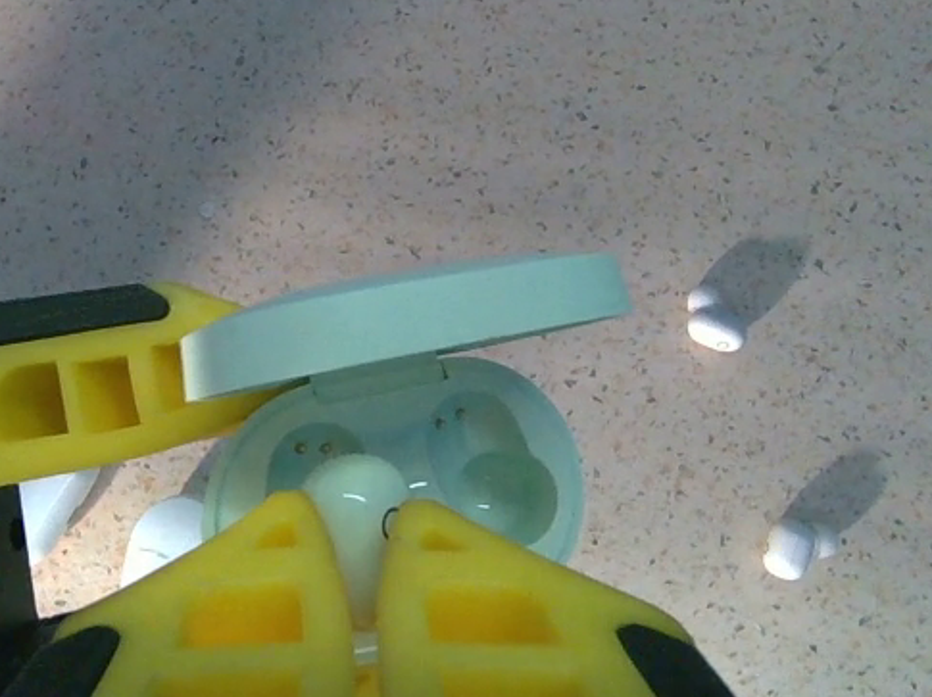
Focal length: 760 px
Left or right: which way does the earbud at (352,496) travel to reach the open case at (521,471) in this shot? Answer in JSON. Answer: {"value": "right"}
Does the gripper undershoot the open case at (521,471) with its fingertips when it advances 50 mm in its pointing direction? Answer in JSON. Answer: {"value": false}
